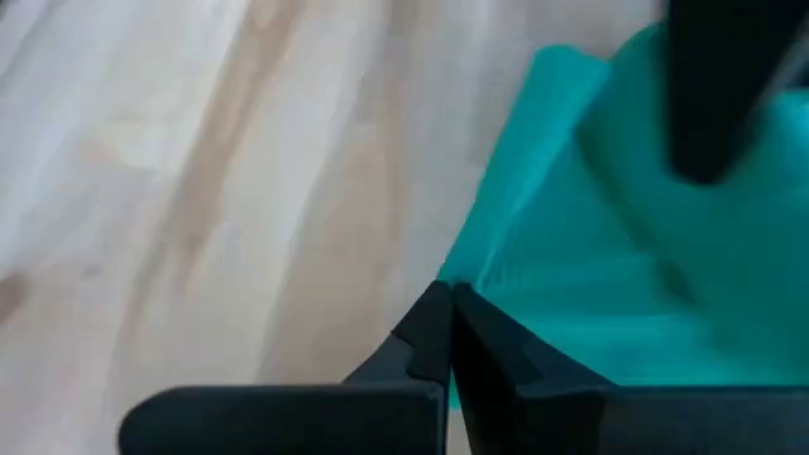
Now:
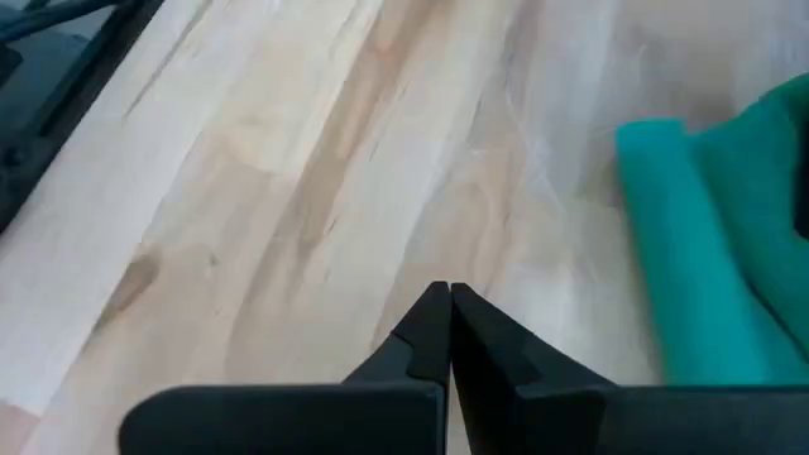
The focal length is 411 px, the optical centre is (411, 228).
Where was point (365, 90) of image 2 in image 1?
[246, 71]
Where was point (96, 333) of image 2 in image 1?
out of view
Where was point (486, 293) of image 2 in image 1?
[378, 274]
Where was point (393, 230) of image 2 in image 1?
[282, 218]
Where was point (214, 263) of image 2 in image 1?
[93, 272]
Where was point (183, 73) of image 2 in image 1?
[44, 67]
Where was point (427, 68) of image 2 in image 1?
[311, 43]
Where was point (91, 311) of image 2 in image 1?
out of view
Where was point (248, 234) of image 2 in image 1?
[128, 237]
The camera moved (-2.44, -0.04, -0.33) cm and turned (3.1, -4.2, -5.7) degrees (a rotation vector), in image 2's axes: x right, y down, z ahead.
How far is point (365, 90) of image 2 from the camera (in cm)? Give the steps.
In image 1: (246, 71)
Lens distortion: small
Without the rotation = (246, 71) rotated by (-3.1, 4.2, 5.7) degrees = (297, 86)
Disparity in x = 297 - 365 = -68 px
Pixels from centre = 297 - 411 = -114 px
Depth = (focal length * move right - pixels from centre * move ahead) / disparity = (411 * (-2.44) - (-114) * (-0.33)) / (-68) = (-1002.84 - 37.62) / (-68) = -1040.46 / (-68) = 15.3 cm
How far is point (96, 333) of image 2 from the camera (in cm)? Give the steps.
In image 1: out of view, so can't triangulate
Estimated depth: about 12.8 cm
